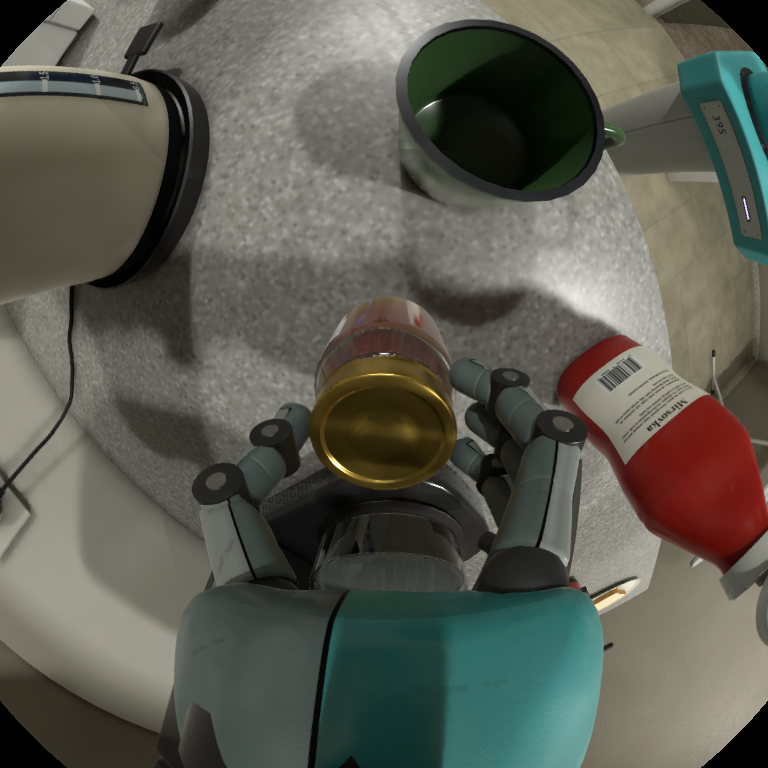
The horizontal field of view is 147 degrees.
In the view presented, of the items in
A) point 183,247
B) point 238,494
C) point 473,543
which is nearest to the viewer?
point 238,494

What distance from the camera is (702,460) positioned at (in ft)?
0.260

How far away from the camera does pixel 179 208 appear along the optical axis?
0.447 ft

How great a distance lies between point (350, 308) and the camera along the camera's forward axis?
0.189 metres

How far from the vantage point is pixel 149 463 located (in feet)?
0.910

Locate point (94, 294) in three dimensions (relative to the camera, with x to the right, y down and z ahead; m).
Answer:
(-0.272, -0.084, 0.179)

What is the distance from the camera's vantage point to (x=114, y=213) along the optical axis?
9.7 cm

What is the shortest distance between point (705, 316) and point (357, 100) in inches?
80.62

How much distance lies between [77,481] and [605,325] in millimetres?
588

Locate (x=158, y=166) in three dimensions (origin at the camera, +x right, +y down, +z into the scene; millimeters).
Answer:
(-132, -127, 107)

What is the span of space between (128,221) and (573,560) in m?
0.637

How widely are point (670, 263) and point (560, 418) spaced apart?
1.663 meters

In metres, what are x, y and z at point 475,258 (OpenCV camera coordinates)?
(0.057, -0.078, 0.170)

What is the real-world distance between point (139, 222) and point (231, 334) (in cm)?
10.6

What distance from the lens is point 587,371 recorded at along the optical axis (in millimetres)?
177

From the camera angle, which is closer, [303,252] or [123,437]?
[303,252]

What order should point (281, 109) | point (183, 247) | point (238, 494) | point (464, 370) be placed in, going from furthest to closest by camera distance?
1. point (183, 247)
2. point (281, 109)
3. point (464, 370)
4. point (238, 494)

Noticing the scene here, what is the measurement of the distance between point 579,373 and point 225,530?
0.722 ft

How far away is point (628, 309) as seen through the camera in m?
0.175

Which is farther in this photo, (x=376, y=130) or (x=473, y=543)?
(x=473, y=543)

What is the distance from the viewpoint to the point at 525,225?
0.156 meters

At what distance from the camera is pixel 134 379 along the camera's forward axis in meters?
0.221

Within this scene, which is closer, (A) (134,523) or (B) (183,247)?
(B) (183,247)
